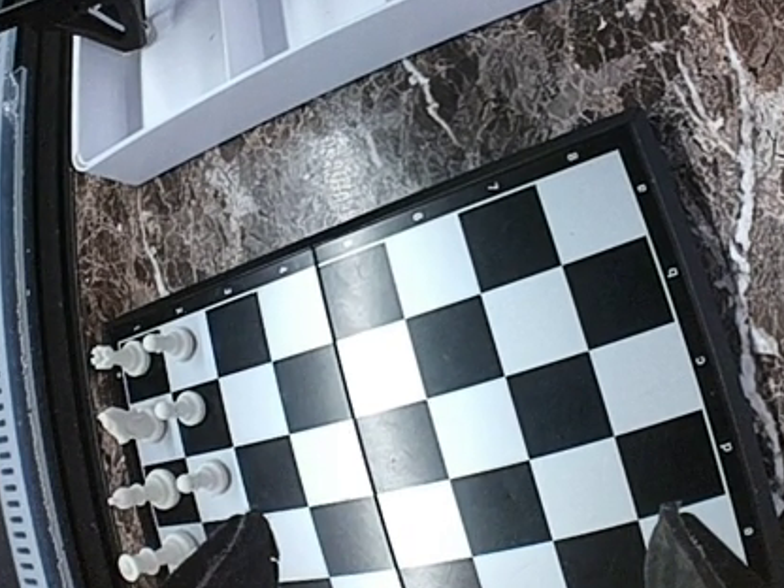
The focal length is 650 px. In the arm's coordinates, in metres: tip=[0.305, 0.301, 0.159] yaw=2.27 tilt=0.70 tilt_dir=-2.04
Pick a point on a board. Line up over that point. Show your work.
Board: at (462, 391)
Going straight down, the gripper lands at: (578, 439)
Gap right in the picture ≈ -0.043 m
Gap up in the picture ≈ 0.018 m
Picture right, in the arm's axes = (cos(yaw), sin(yaw)) = (cos(2.27), sin(2.27)) = (-0.644, 0.765)
Picture up, in the arm's axes = (-sin(yaw), cos(yaw)) = (-0.765, -0.644)
Move = gap right * picture right + gap up * picture up = -0.043 * (-0.644, 0.765) + 0.018 * (-0.765, -0.644) = (0.014, -0.044) m
Goal = tip + move = (0.305, 0.301) + (0.014, -0.044) = (0.319, 0.257) m
Length of the move = sqrt(0.014^2 + (-0.044)^2) = 0.046 m
Lined up before moving (within 0.02 m)? 0.046 >= 0.02, so no
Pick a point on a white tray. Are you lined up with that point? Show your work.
White tray: at (261, 32)
Going straight down, the gripper lands at: (578, 439)
Gap right in the picture ≈ -0.153 m
Gap up in the picture ≈ 0.186 m
Picture right, in the arm's axes = (cos(yaw), sin(yaw)) = (cos(2.27), sin(2.27)) = (-0.644, 0.765)
Picture up, in the arm's axes = (-sin(yaw), cos(yaw)) = (-0.765, -0.644)
Move = gap right * picture right + gap up * picture up = -0.153 * (-0.644, 0.765) + 0.186 * (-0.765, -0.644) = (-0.044, -0.237) m
Goal = tip + move = (0.305, 0.301) + (-0.044, -0.237) = (0.261, 0.064) m
Length of the move = sqrt((-0.044)^2 + (-0.237)^2) = 0.241 m
Lined up (within 0.02 m)? 0.241 >= 0.02, so no
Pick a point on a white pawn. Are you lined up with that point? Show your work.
White pawn: at (178, 343)
Going straight down, the gripper lands at: (578, 439)
Gap right in the picture ≈ -0.176 m
Gap up in the picture ≈ 0.032 m
Picture right, in the arm's axes = (cos(yaw), sin(yaw)) = (cos(2.27), sin(2.27)) = (-0.644, 0.765)
Picture up, in the arm's axes = (-sin(yaw), cos(yaw)) = (-0.765, -0.644)
Move = gap right * picture right + gap up * picture up = -0.176 * (-0.644, 0.765) + 0.032 * (-0.765, -0.644) = (0.089, -0.155) m
Goal = tip + move = (0.305, 0.301) + (0.089, -0.155) = (0.394, 0.146) m
Length of the move = sqrt(0.089^2 + (-0.155)^2) = 0.179 m
Lined up (within 0.02 m)? 0.179 >= 0.02, so no
